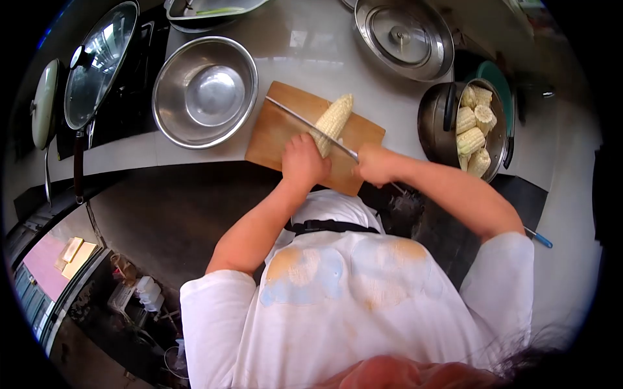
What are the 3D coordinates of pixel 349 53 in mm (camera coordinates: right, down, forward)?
(116, -363, 406)

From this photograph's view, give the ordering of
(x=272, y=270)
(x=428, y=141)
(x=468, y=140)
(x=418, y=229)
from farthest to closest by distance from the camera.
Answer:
1. (x=418, y=229)
2. (x=428, y=141)
3. (x=468, y=140)
4. (x=272, y=270)

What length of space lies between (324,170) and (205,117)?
1.013 ft

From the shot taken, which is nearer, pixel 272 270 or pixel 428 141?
pixel 272 270

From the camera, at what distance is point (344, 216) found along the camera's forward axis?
40.5 centimetres

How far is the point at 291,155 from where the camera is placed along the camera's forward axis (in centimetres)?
38.9

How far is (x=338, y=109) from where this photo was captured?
1.284 ft

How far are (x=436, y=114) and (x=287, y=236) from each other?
47.3cm

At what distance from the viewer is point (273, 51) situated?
44.9 centimetres

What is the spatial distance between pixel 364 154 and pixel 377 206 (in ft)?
4.026

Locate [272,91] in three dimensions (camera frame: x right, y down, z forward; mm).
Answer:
(-72, -233, 399)

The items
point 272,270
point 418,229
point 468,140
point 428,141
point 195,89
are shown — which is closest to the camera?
point 272,270

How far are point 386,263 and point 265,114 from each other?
1.283ft

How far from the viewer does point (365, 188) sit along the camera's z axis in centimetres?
138.9

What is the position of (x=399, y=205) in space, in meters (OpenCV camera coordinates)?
(0.750, 0.082, 1.445)

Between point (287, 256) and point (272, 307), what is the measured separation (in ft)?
0.233

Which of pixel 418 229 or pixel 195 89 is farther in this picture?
pixel 418 229

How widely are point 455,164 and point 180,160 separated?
0.700m

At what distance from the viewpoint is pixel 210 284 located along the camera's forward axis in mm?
230

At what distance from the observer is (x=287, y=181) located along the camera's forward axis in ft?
1.243

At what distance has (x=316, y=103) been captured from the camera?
0.426m

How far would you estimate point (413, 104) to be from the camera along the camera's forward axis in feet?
1.507

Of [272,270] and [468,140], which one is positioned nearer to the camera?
[272,270]
